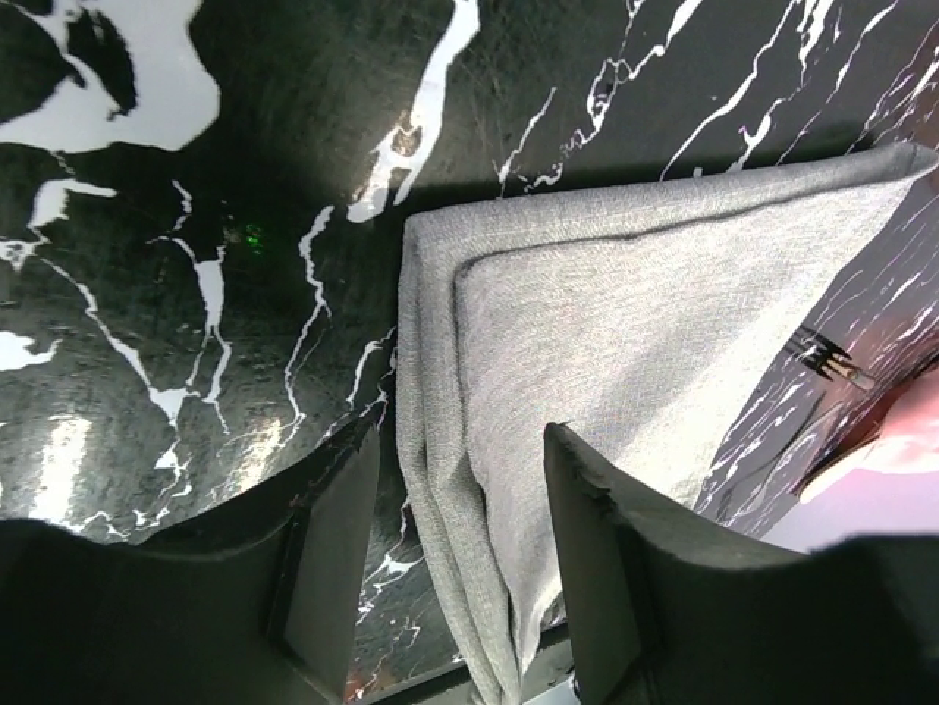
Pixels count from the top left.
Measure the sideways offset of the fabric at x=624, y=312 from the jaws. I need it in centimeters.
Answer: 5.5 centimeters to the right
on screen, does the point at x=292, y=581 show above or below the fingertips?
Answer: below
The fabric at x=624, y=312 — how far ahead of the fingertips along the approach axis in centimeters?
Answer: 6.1 centimeters
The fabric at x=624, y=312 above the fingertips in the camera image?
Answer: yes
